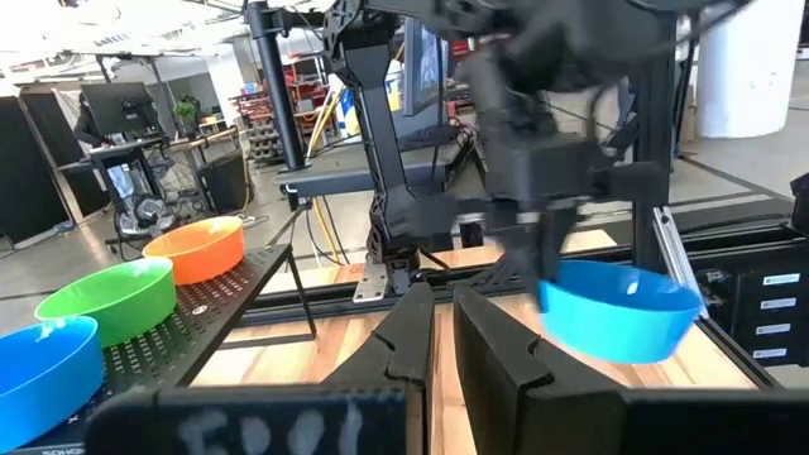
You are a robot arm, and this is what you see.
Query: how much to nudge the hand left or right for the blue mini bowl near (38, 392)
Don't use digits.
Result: ten inches to the left
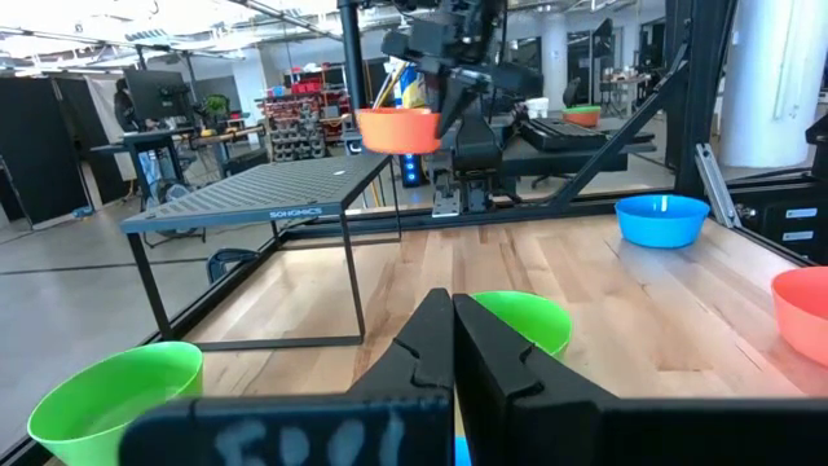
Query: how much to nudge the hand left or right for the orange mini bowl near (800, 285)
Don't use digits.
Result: thirteen inches to the right
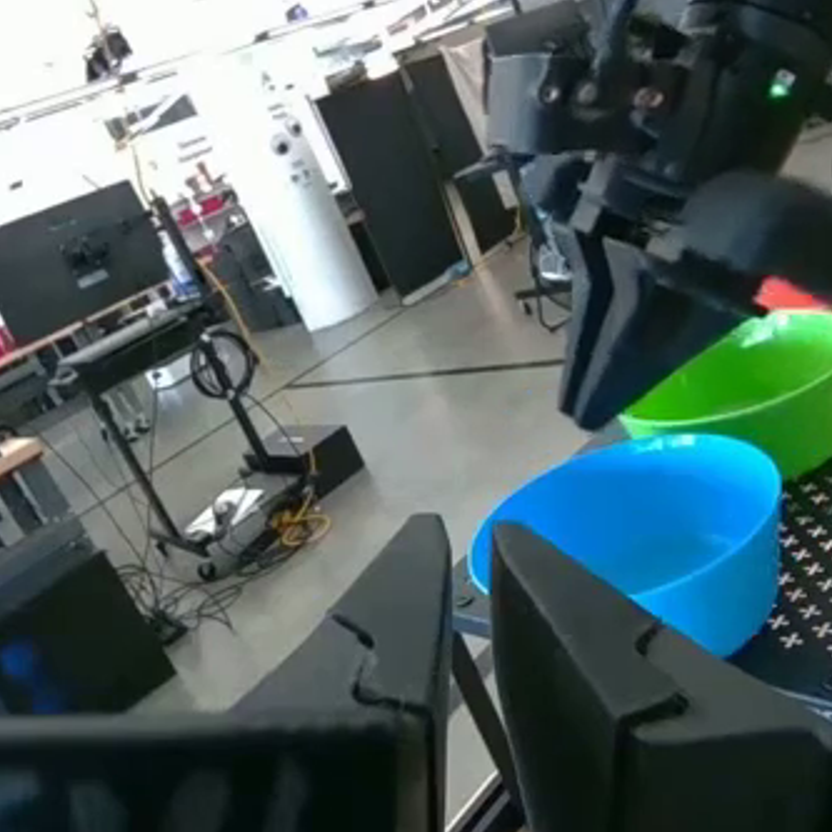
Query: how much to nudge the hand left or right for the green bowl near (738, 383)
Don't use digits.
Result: seven inches to the right
